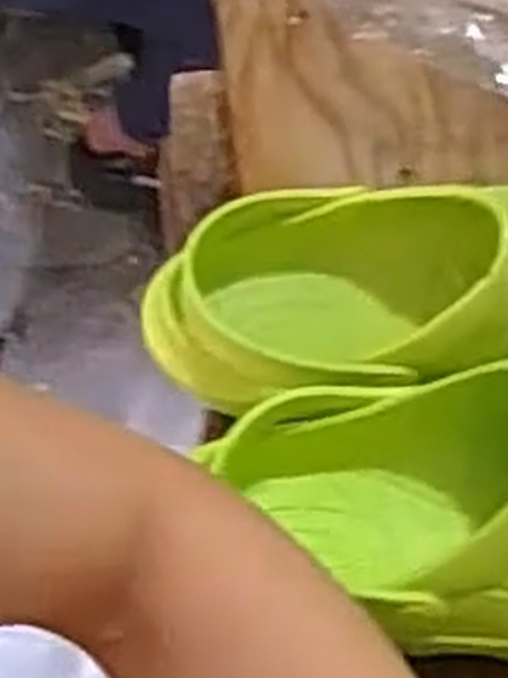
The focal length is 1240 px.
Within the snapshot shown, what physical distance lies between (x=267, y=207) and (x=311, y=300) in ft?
0.174

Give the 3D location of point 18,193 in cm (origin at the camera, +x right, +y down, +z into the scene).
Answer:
(-31.0, -19.3, 166.3)

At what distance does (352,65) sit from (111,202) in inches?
35.07

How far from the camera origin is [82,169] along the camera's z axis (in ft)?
5.269

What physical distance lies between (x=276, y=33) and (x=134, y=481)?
440 mm

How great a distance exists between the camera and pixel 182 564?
0.377 meters

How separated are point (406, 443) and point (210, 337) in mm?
98

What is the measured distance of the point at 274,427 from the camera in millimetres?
539

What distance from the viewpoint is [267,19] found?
2.514 feet

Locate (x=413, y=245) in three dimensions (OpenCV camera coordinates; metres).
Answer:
(0.080, -0.047, 0.625)

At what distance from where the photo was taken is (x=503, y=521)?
1.561 ft

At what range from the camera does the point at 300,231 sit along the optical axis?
628 millimetres

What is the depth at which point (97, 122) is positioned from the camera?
1599mm

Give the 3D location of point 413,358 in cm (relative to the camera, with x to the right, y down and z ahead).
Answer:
(6.9, 0.8, 53.7)

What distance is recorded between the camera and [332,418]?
540mm

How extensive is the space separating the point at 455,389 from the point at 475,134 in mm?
232

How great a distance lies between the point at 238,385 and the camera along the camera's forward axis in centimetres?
56.2
